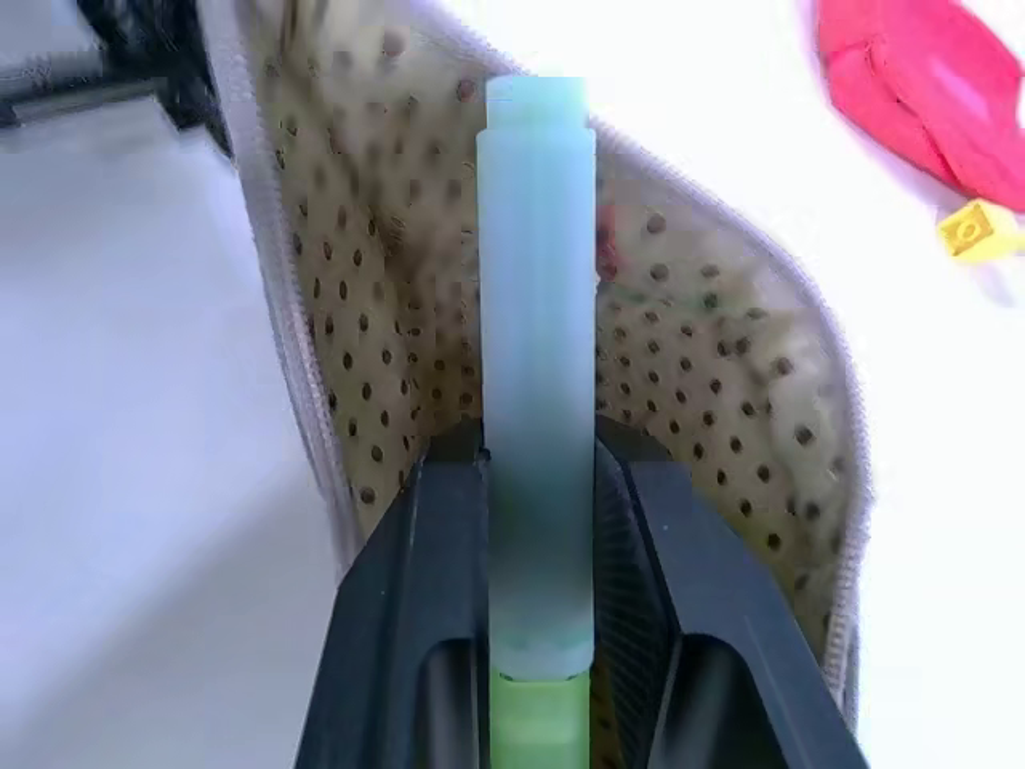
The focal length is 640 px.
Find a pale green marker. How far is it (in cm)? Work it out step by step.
Position in the image: (540, 319)
Opposite edges: (484, 422), (593, 421)
Size in the image = √((593 − 484)² + (422 − 421)²) = 109 px
True size ≈ 1.5 cm
Distance from the camera = focal length × true size / size in the image = 640 × 1.5 / 109 = 8.8 cm
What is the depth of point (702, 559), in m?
0.063
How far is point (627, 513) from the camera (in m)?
0.072
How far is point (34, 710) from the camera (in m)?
0.145
